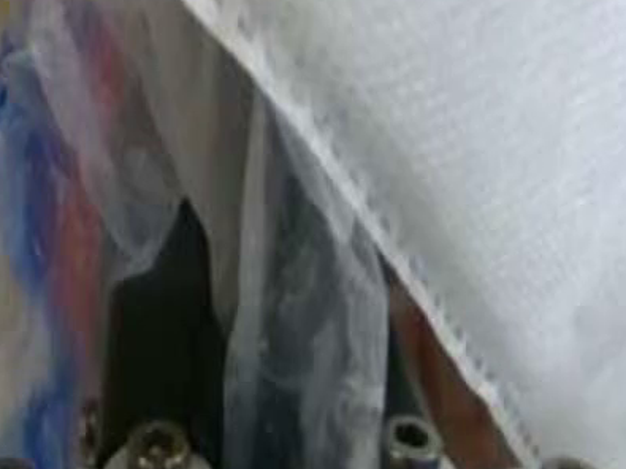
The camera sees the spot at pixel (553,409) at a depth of 14.1 cm.
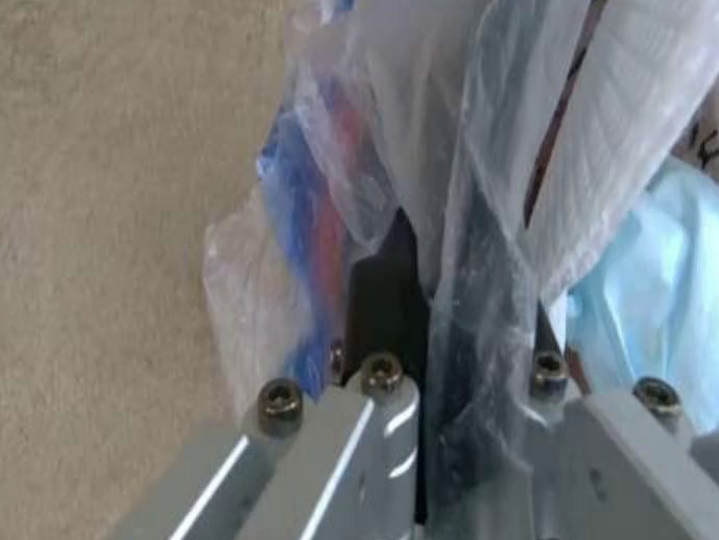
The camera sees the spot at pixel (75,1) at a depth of 37.6 cm.
